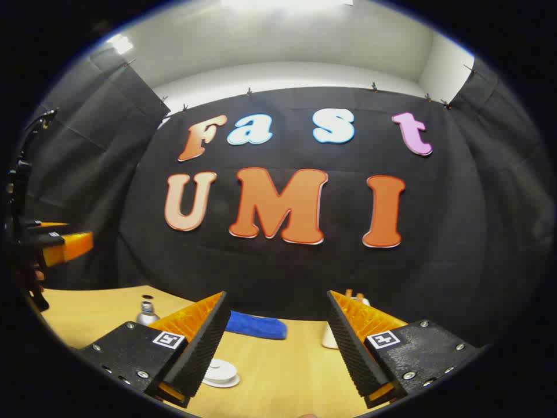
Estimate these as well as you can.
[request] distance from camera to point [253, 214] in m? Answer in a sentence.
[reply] Relative to the camera, point [253, 214] sits at a depth of 0.671 metres.
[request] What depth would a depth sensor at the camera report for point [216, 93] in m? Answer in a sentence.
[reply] Judging by eye, point [216, 93] is 1.125 metres from the camera.
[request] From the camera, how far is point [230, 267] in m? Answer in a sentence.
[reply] Measured from the camera, point [230, 267] is 0.653 metres away.
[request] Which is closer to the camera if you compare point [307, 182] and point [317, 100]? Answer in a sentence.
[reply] Of point [307, 182] and point [317, 100], the lower depth value goes to point [307, 182].
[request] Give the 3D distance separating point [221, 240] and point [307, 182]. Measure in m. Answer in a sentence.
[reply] The direct distance between point [221, 240] and point [307, 182] works out to 0.407 metres.
